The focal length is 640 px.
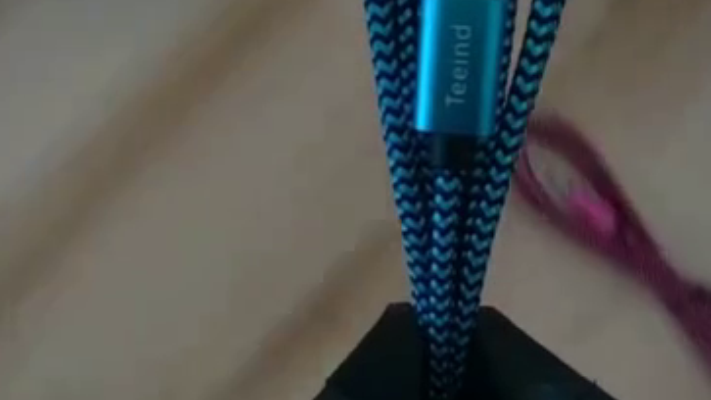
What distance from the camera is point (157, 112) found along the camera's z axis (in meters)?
0.205

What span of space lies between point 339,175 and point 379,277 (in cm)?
3.5

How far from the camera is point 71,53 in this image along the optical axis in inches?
8.10

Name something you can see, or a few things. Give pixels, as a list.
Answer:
- teal USB-C cable [445,169]

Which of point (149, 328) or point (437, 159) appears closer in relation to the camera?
point (437, 159)

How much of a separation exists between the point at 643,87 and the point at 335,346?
0.132 m

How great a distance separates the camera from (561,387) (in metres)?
0.073

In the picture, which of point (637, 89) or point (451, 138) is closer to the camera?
point (451, 138)

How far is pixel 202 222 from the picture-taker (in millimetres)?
204

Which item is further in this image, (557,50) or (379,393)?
(557,50)

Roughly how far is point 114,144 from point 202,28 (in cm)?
4.6

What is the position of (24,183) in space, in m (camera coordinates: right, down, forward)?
(-0.103, -0.005, 0.204)

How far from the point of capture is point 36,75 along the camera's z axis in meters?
0.205

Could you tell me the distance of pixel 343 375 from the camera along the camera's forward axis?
78 mm

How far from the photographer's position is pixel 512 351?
3.31 inches

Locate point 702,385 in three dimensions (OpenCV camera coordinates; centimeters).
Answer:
(11.7, 6.2, 20.4)

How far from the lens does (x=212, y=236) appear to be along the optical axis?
204 millimetres
